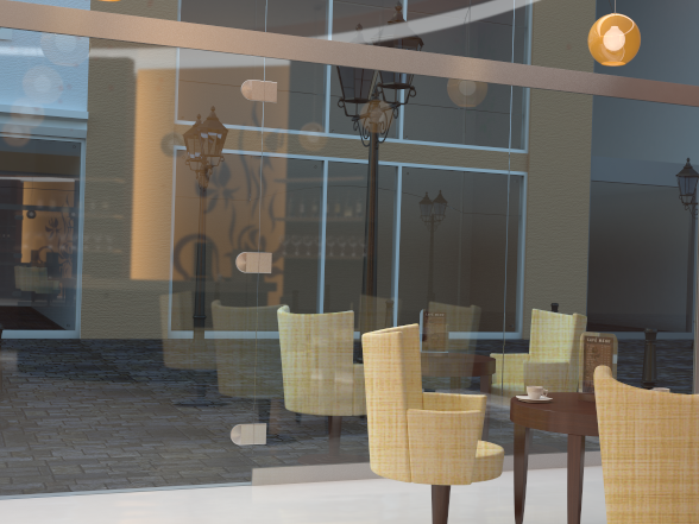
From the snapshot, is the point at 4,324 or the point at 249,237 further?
the point at 249,237

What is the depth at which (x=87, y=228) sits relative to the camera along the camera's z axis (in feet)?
19.3

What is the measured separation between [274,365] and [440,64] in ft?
6.98

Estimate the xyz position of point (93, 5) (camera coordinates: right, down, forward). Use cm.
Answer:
(-139, -140, 587)

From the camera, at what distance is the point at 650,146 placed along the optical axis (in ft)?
23.4

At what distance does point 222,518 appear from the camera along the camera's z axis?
5.38 m

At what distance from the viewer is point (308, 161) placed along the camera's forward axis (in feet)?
20.7

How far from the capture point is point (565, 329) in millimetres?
6917

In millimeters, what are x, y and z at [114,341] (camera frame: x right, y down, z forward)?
(-1289, 440, 5923)

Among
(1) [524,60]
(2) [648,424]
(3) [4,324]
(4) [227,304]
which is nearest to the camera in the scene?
(2) [648,424]

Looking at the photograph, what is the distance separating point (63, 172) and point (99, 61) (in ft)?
2.11

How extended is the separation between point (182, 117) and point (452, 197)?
1.74m

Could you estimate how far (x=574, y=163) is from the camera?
6934 mm

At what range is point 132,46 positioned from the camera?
19.5 feet

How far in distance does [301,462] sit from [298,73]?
231 centimetres

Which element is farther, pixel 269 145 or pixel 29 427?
pixel 269 145

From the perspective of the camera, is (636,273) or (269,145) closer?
(269,145)

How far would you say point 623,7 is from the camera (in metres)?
7.06

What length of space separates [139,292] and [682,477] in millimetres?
3845

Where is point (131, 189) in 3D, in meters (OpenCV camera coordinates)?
(-1.20, -0.40, 5.95)

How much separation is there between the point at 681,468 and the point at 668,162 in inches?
190

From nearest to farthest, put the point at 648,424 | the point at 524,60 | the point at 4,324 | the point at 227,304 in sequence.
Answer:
the point at 648,424 < the point at 4,324 < the point at 227,304 < the point at 524,60

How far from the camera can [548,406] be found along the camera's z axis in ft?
15.7
